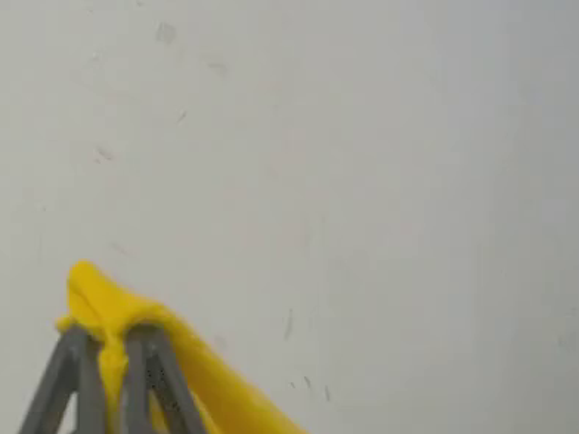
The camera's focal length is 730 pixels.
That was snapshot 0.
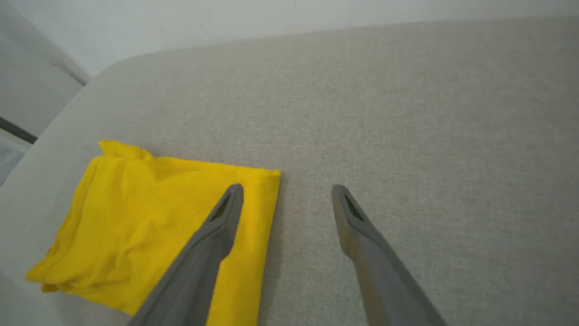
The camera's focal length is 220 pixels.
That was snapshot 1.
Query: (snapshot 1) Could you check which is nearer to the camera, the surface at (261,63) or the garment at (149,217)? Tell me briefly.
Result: The garment at (149,217) is nearer.
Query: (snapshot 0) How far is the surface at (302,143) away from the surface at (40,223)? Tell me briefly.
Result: Roughly 8.1 inches.
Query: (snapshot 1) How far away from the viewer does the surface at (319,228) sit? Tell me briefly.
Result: The depth is 7.1 inches.
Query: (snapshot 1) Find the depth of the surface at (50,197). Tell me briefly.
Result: The surface at (50,197) sits about 11.7 inches away.
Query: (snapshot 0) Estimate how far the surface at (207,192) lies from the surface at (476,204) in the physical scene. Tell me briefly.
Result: Somewhere around 8.8 inches.
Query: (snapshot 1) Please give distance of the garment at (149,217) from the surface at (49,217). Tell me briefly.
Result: roughly 7.9 inches
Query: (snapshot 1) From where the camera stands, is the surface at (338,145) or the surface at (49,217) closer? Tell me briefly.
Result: The surface at (338,145) sits closer.
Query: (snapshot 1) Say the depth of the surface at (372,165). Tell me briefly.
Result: Somewhere near 7.7 inches.
